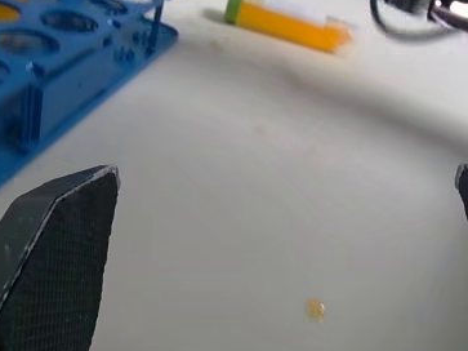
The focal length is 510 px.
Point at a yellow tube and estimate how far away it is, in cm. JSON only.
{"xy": [259, 13], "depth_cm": 43.6}
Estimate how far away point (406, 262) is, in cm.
22.8
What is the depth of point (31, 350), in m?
0.064
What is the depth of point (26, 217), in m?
0.071
